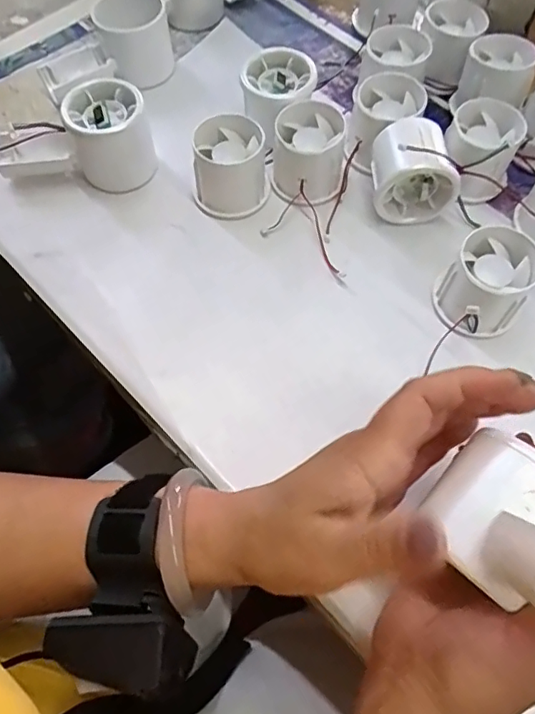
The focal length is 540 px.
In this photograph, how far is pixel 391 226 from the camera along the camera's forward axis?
40.1cm

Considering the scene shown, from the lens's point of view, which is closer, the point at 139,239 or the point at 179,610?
the point at 179,610

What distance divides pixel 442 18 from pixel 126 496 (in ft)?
1.469

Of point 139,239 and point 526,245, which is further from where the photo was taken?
point 139,239

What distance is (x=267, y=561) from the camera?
221mm

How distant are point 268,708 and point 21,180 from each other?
442mm

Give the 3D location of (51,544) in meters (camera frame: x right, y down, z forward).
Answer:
(-0.107, 0.093, 0.267)

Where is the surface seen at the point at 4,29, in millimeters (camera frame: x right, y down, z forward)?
(-246, -307, 505)

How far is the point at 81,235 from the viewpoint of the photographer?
1.337 ft

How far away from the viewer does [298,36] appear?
50.6 centimetres

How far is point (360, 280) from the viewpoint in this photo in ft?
1.259

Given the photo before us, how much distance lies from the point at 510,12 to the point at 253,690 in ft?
1.849

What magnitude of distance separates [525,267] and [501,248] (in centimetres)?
2.0

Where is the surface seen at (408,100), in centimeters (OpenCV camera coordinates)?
(10.6, -19.3, 40.5)

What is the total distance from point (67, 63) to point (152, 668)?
1.501 ft

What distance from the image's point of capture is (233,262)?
395 millimetres

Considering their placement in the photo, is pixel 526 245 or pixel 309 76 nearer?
pixel 526 245

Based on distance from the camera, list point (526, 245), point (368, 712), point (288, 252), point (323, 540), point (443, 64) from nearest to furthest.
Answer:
point (323, 540), point (368, 712), point (526, 245), point (288, 252), point (443, 64)

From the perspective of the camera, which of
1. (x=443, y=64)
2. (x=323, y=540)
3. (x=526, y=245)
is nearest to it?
(x=323, y=540)

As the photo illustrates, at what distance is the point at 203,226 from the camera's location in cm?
40.5

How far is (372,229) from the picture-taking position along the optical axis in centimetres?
40.0

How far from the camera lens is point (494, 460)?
0.231 m

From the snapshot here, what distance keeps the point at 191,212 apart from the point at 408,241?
163 millimetres
